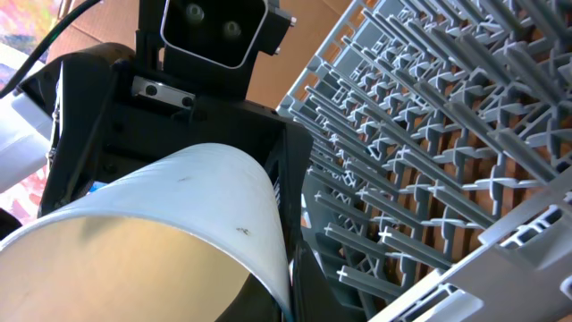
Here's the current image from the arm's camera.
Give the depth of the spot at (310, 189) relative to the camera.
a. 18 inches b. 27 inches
a. 18 inches
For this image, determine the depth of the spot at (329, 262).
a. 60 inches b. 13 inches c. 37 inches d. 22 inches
b. 13 inches
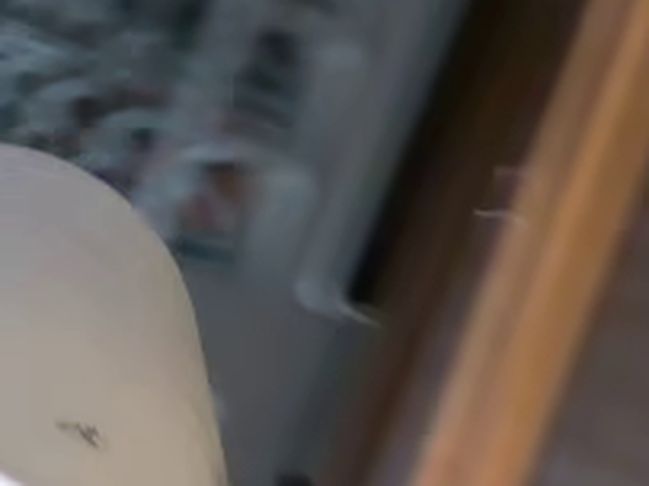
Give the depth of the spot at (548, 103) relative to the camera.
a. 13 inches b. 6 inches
a. 13 inches
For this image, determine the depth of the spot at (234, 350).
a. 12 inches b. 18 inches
a. 12 inches
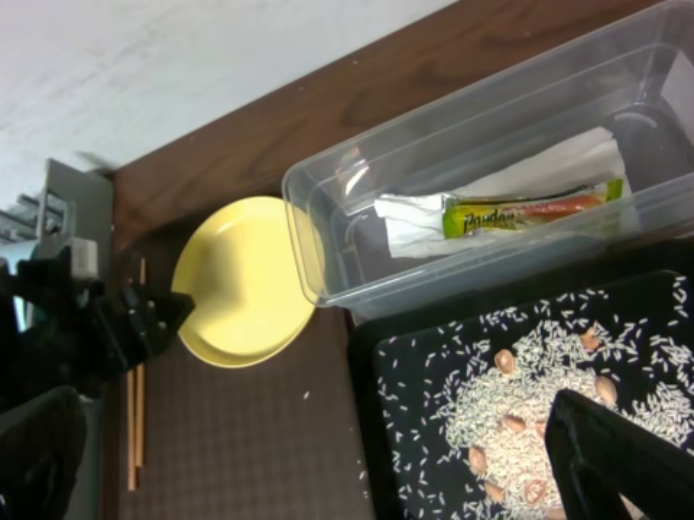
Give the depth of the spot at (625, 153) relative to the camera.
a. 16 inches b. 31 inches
a. 16 inches
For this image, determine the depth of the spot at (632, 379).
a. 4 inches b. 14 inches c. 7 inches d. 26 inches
b. 14 inches
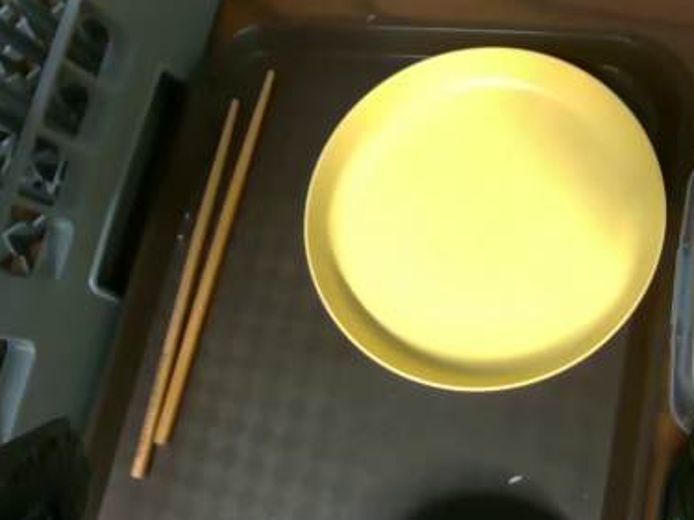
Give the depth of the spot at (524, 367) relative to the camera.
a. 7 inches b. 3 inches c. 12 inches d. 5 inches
c. 12 inches
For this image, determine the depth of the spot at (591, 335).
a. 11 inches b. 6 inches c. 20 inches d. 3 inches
a. 11 inches
